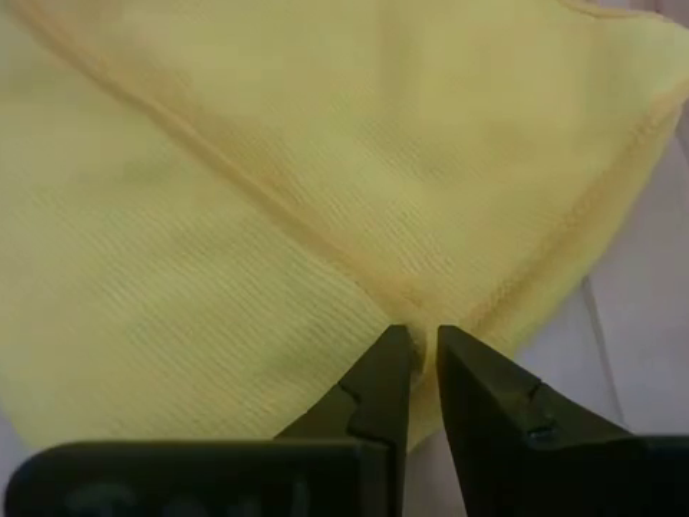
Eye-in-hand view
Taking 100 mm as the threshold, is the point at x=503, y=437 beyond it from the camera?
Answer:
No
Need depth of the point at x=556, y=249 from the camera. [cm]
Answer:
~13.3 cm
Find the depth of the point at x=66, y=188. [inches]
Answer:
~5.6 in
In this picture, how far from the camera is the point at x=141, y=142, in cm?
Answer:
~14.7 cm
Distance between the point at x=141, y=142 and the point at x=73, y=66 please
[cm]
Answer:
~4.1 cm
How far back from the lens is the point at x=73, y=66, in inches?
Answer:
~6.3 in
